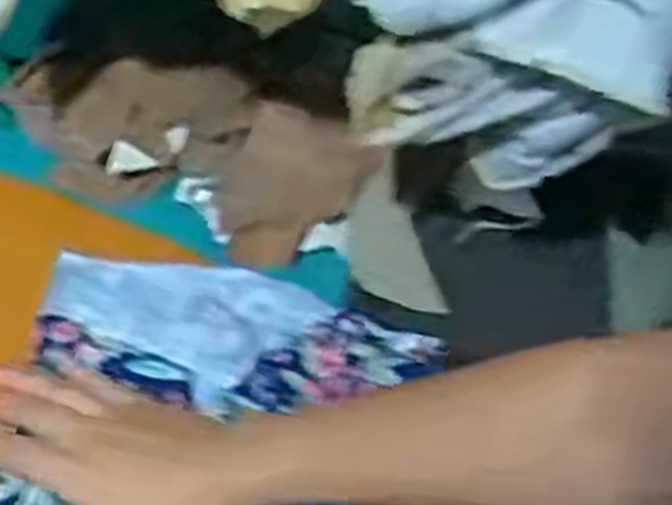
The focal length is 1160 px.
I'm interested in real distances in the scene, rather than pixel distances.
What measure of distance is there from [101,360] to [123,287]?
0.203 feet

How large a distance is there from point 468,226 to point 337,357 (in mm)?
249

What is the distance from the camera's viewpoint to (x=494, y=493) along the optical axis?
19.33 inches

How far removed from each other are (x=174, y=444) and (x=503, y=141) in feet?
0.84

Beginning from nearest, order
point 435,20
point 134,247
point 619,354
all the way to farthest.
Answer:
point 619,354, point 435,20, point 134,247

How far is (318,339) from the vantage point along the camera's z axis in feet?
2.21

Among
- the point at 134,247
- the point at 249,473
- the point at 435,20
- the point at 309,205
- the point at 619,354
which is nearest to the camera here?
the point at 619,354

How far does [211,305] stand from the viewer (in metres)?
0.69

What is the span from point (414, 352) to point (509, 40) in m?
0.20

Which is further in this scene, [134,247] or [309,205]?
[309,205]

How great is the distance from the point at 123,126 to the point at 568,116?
383 mm

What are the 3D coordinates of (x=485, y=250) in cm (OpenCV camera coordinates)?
(11.1, -0.2, 86.7)

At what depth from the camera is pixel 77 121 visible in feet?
2.86

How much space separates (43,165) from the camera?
87.3 cm

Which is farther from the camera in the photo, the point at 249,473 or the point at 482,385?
the point at 249,473

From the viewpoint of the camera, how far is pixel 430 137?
0.67m

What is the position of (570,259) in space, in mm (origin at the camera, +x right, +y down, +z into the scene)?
(173, 5, 869)

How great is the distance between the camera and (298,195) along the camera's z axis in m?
0.87

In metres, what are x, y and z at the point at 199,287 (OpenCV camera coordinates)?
(-0.083, 0.021, 0.703)

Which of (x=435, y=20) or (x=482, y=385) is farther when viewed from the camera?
(x=435, y=20)

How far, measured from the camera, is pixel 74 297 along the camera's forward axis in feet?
2.21

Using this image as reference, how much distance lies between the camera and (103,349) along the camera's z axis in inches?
25.55

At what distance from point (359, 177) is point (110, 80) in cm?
20.9
